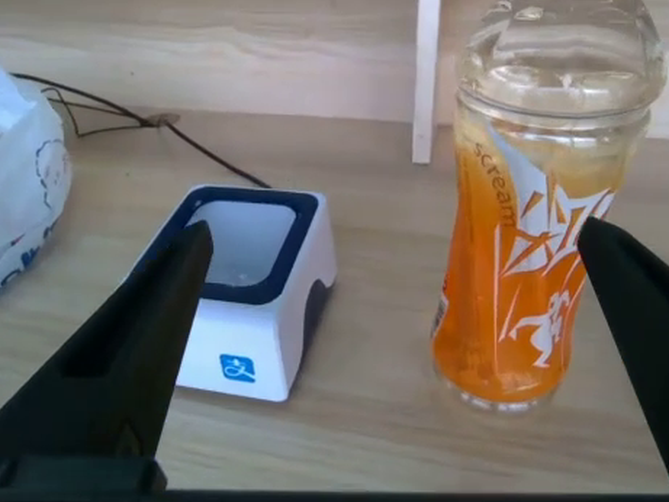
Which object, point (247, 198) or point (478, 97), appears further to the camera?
point (247, 198)

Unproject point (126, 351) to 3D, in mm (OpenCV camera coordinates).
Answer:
(-36, 18, 84)

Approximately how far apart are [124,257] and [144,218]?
0.178ft

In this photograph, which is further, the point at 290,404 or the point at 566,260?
the point at 290,404

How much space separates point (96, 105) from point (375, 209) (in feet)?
1.455

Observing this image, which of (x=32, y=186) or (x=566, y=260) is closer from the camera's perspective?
(x=566, y=260)

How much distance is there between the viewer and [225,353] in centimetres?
25.4

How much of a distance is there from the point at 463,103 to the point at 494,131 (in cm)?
1.7

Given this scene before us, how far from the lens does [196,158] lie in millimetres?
513

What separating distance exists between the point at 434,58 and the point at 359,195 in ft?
0.458

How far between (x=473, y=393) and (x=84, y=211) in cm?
38.0

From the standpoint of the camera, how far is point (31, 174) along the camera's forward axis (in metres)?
0.381

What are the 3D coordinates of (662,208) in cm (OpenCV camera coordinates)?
(27.8, -3.6, 38.2)

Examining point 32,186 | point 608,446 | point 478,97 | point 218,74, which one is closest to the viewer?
point 478,97

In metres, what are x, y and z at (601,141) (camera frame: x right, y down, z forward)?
(0.086, -0.035, 0.146)

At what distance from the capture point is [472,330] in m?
0.212

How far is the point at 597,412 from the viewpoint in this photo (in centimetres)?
24.3

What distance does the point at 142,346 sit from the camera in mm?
86

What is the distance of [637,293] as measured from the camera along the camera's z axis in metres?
0.094

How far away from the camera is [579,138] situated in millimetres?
145

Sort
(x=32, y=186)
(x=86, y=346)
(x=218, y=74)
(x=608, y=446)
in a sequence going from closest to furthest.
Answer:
(x=86, y=346)
(x=608, y=446)
(x=32, y=186)
(x=218, y=74)

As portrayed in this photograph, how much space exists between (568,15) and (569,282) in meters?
0.102

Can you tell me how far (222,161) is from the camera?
1.649ft
